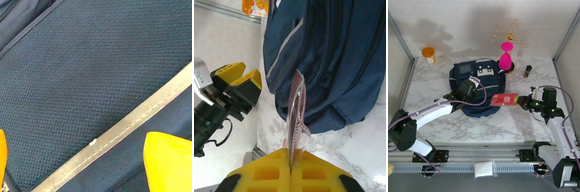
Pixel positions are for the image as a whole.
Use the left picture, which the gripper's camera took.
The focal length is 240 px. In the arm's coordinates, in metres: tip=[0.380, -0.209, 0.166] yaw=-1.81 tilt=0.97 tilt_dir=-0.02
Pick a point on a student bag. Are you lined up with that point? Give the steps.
Student bag: pixel (121, 48)
Going straight down, the gripper lands at: (94, 151)
Offset right in the picture ≈ 0.019 m
Offset up in the picture ≈ 0.056 m
Picture right, in the arm's axes = (cos(yaw), sin(yaw)) = (cos(-1.81), sin(-1.81)) = (-0.237, -0.972)
Picture up, in the arm's axes = (-sin(yaw), cos(yaw)) = (0.972, -0.237)
Move = offset right × picture right + offset up × picture up = 0.019 × (-0.237, -0.972) + 0.056 × (0.972, -0.237) = (0.050, -0.032) m
New position = tip + move = (0.380, -0.209) + (0.050, -0.032) = (0.430, -0.241) m
Length of the move = √(0.050² + (-0.032)²) = 0.059 m
Lined up (within 0.02 m)? 0.059 ≥ 0.02, so no
